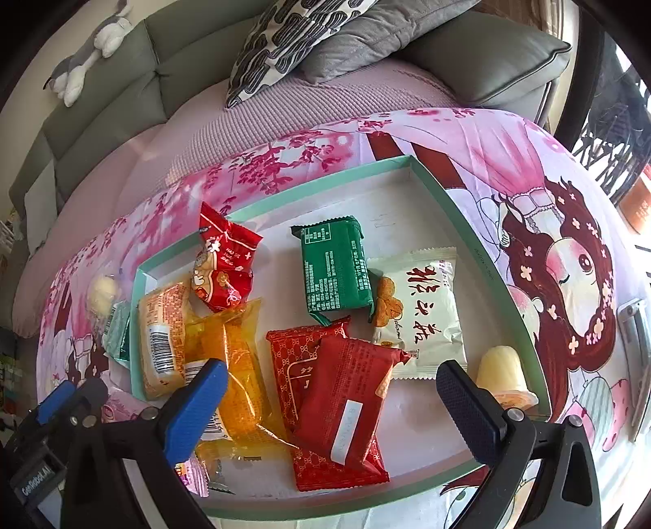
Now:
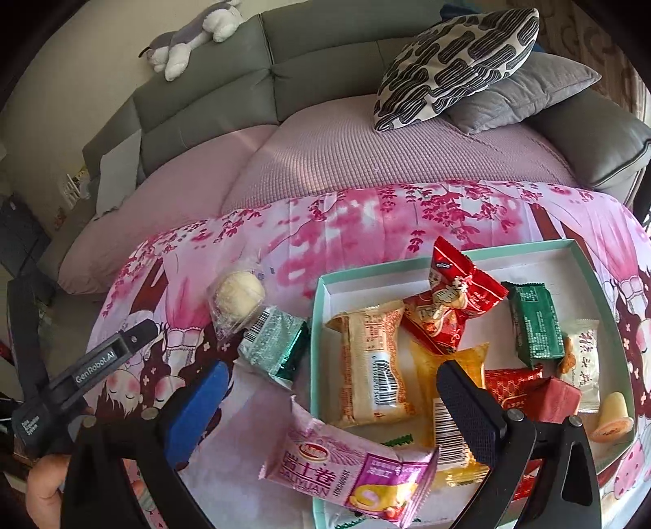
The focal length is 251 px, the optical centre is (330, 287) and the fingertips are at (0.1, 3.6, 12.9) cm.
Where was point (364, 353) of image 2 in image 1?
[146, 328]
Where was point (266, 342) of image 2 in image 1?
[112, 333]
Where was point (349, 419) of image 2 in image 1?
[149, 388]
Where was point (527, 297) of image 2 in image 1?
[315, 238]
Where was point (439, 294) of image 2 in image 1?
[198, 259]
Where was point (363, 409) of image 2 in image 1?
[152, 378]
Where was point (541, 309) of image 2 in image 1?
[334, 248]
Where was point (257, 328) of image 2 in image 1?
[109, 322]
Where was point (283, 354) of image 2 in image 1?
[120, 339]
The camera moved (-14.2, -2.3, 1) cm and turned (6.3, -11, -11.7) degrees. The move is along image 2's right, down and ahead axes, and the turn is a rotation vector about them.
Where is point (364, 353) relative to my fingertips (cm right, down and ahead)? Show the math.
Same point in image 1: (146, 328)
Lens distortion: too large to triangulate
Estimated depth ≈ 16.8 cm
Right of the camera ≈ 2.4 cm
Down from the camera ≈ 4.6 cm
From the fingertips = (right, down, depth) − fingertips = (2.4, 4.6, 16.8) − (0.1, 3.6, 12.9) = (2.3, 1.0, 3.9) cm
Between the fingers? no
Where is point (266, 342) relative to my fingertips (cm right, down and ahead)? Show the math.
Same point in image 1: (112, 333)
Lens distortion: too large to triangulate
Estimated depth ≈ 21.6 cm
Right of the camera ≈ -5.7 cm
Down from the camera ≈ 5.0 cm
From the fingertips = (right, down, depth) − fingertips = (-5.7, 5.0, 21.6) − (0.1, 3.6, 12.9) = (-5.8, 1.4, 8.7) cm
Between the fingers? no
